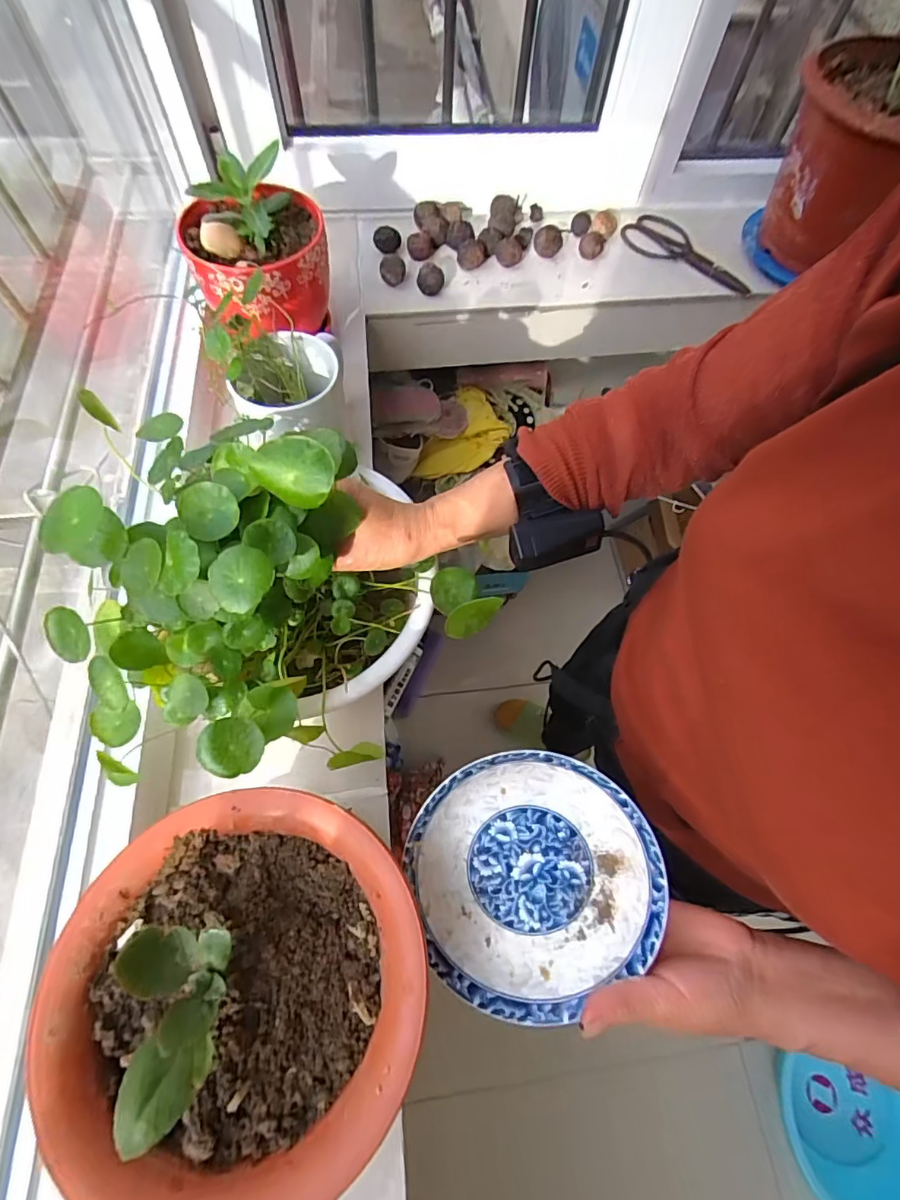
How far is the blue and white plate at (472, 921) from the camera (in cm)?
32.1
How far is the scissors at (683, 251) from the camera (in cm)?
73.7
